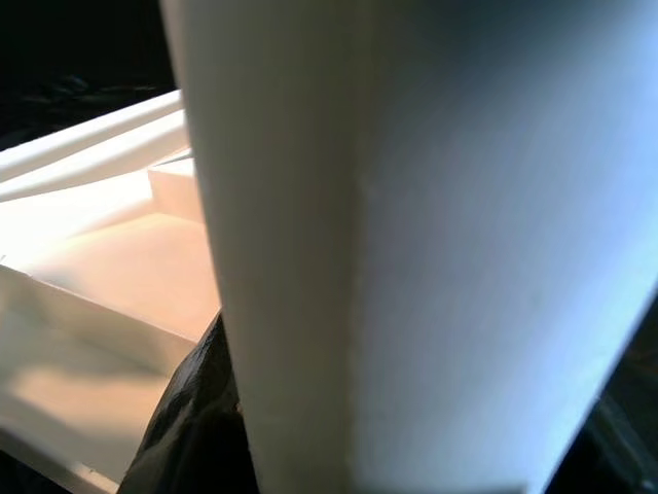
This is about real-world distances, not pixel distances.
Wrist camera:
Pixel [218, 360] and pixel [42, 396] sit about 164 mm from each other.
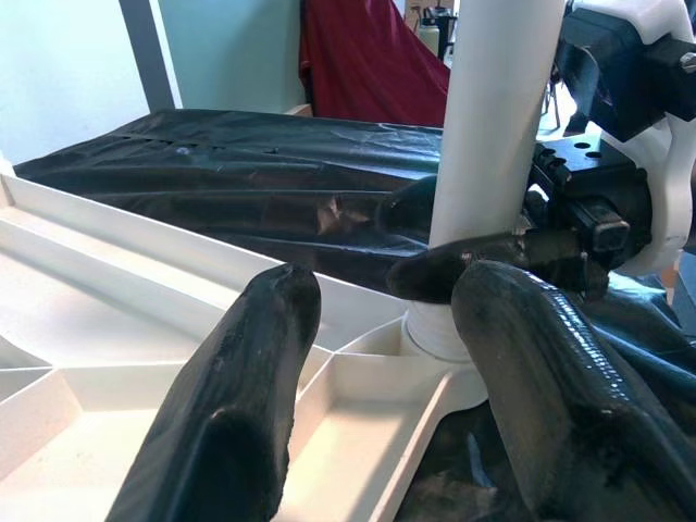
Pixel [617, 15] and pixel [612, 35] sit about 9 mm from each other.
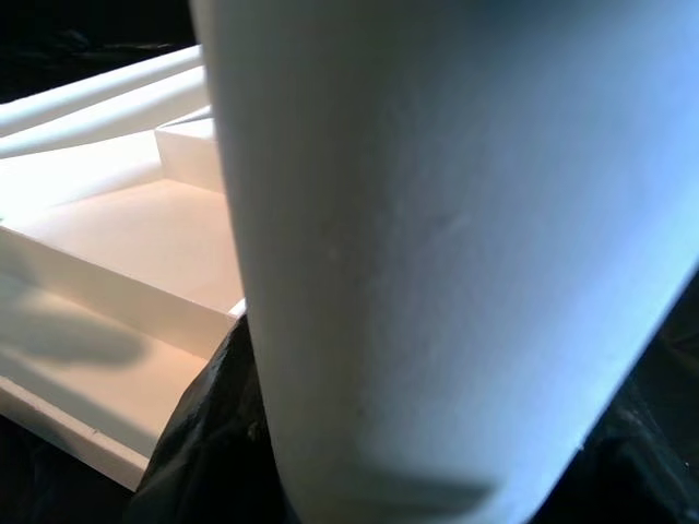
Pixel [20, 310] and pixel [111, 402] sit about 83 mm from each other.
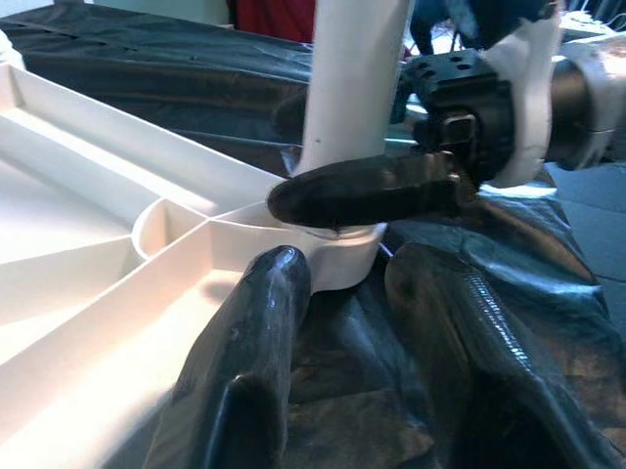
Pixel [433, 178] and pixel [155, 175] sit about 181 mm from each other.
